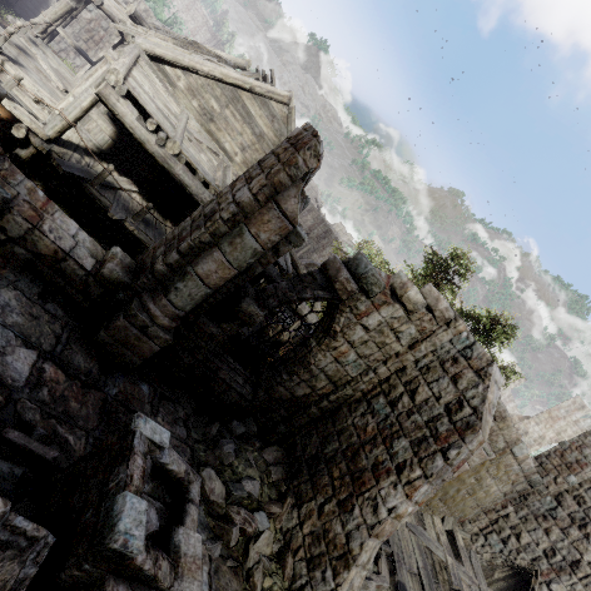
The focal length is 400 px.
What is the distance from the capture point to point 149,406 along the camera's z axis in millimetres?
7595

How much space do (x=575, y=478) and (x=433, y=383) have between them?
9900 millimetres

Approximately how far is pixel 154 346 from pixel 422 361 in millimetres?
6094

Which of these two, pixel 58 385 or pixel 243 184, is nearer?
pixel 58 385

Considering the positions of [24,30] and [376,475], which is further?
[24,30]

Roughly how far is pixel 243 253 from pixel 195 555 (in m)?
4.58

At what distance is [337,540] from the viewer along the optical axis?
7710 millimetres

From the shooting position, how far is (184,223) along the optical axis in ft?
25.8

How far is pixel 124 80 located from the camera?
10.8m

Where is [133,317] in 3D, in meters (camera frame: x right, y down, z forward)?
(-2.91, 0.41, 6.93)

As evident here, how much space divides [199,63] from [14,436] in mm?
12325

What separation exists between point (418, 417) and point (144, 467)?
6.51m

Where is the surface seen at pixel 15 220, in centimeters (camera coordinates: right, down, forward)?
(-466, -123, 638)

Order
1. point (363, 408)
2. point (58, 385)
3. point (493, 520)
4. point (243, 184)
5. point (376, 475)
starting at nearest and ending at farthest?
point (58, 385) < point (243, 184) < point (376, 475) < point (363, 408) < point (493, 520)

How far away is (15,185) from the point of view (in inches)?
255

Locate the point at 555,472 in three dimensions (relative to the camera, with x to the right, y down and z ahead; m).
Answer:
(9.42, 6.53, 15.11)

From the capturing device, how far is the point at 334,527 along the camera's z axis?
26.0 feet

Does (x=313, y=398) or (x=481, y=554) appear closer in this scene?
(x=313, y=398)

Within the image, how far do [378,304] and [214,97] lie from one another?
9484 mm

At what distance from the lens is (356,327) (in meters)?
9.13

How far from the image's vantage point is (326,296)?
8.48m

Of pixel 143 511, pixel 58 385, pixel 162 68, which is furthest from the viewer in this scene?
pixel 162 68

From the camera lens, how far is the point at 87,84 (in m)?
11.9
